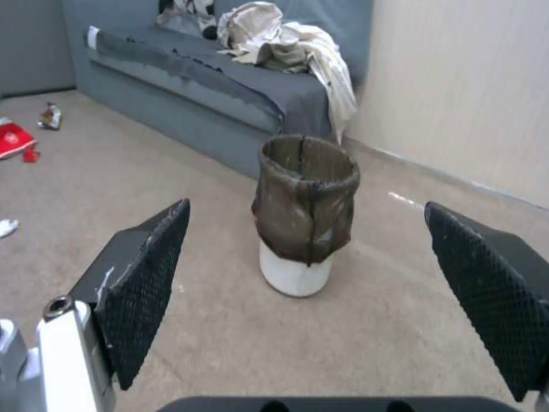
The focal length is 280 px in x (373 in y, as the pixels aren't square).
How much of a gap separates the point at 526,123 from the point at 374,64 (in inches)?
27.58

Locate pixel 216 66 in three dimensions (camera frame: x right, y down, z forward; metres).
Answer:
(-0.223, -0.402, 1.110)

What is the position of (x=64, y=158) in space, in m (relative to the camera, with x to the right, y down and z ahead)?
(-0.798, -0.135, 1.087)

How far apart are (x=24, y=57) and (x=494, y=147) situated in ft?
7.793

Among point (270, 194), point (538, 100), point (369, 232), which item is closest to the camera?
point (270, 194)

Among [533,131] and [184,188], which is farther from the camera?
[533,131]

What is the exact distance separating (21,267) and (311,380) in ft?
2.273

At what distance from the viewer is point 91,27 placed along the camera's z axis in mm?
1442

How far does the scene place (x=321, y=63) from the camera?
1265 mm

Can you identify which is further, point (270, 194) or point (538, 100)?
point (538, 100)

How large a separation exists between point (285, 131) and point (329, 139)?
44.6cm

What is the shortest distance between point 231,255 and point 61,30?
154.6cm

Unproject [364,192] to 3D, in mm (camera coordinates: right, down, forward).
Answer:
(382, -42, 1207)

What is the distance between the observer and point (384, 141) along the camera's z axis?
158.5cm

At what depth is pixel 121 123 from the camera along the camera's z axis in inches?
55.99

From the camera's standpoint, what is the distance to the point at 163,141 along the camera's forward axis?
1.324 m

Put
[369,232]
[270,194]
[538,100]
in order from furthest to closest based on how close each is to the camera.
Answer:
[538,100] > [369,232] > [270,194]

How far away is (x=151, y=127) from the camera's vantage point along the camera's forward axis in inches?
55.76

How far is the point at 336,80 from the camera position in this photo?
49.97 inches

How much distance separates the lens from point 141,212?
89.9 cm

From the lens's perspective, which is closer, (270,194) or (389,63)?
(270,194)

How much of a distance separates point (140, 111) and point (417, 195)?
1.338 meters

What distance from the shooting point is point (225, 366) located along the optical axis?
0.557 meters
